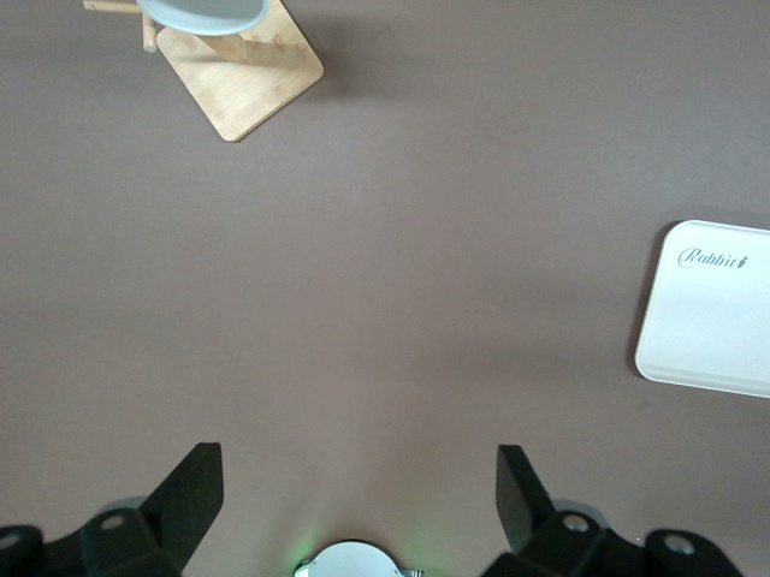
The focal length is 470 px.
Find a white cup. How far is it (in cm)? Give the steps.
Location: (234, 21)
Endpoints: (150, 18), (264, 18)
Size in the image = 264 - 150 = 114 px
Actual size ≈ 8.7 cm
Distance = focal length · actual size / size in the image = 470 · 8.7 / 114 = 35.9 cm
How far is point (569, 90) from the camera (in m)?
0.585
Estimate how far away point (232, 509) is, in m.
0.714
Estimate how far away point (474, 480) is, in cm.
68.5
